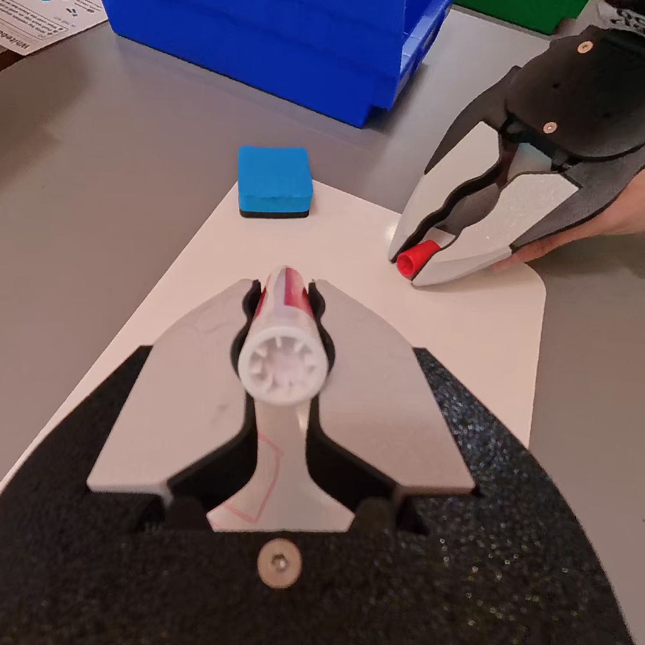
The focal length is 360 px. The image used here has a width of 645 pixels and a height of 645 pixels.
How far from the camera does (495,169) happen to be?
0.218m

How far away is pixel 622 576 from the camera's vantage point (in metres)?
0.193

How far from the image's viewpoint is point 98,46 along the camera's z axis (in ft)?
1.025

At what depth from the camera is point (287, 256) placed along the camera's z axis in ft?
0.792

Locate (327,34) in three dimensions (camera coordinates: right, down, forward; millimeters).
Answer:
(1, -212, 262)

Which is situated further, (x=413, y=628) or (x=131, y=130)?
(x=131, y=130)

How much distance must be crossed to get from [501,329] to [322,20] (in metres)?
0.248

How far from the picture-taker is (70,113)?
0.268m

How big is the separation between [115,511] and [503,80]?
272mm

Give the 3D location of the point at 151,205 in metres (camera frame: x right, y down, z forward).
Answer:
(-0.123, -0.084, 0.241)

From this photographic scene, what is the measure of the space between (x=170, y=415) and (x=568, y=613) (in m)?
0.069

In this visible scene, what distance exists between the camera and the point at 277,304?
86mm

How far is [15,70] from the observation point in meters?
0.278

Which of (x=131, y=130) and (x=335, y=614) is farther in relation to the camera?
(x=131, y=130)

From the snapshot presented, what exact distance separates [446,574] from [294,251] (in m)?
0.213

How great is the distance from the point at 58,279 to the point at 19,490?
0.628 ft

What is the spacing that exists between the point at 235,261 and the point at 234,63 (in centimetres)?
20.5

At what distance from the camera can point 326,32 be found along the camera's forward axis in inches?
10.25

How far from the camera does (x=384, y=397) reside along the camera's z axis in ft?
0.268

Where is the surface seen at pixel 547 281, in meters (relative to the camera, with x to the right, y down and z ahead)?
(0.154, -0.030, 0.274)
